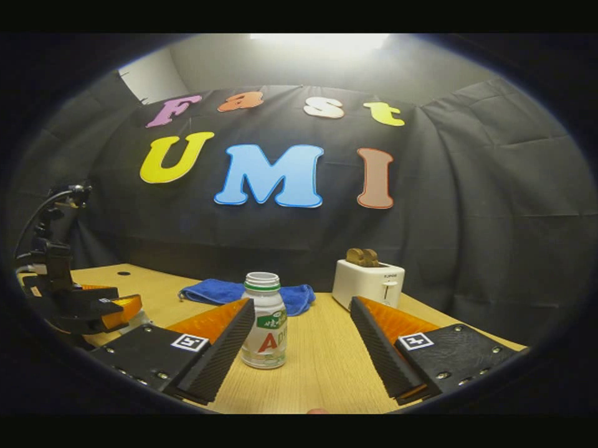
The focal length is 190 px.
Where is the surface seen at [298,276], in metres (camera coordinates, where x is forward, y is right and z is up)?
(0.631, -0.002, -0.205)

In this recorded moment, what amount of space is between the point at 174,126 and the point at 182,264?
70.7cm

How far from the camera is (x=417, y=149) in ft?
2.159

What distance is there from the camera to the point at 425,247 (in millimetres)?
630

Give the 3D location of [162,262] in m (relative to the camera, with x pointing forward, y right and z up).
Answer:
(0.611, -0.566, -0.168)

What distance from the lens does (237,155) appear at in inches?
24.79

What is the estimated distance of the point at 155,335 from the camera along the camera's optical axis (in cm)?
5.4

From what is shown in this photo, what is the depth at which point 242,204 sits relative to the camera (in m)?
0.627

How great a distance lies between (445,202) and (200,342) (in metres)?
0.944

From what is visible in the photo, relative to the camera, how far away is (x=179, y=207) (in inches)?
24.43

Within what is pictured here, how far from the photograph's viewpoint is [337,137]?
653 millimetres

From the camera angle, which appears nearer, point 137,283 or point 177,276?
point 137,283

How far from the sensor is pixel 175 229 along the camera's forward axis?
2.025 ft

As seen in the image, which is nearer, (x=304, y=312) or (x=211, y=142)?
(x=304, y=312)

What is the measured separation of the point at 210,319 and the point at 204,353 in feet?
0.134

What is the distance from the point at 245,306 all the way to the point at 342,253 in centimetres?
55.1

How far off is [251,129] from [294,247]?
1.826ft

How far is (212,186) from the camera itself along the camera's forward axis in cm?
62.8

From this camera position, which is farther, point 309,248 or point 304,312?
point 309,248

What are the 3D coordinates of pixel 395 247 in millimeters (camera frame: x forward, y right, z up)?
(638, 365, -95)

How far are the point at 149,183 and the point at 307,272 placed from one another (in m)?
0.772
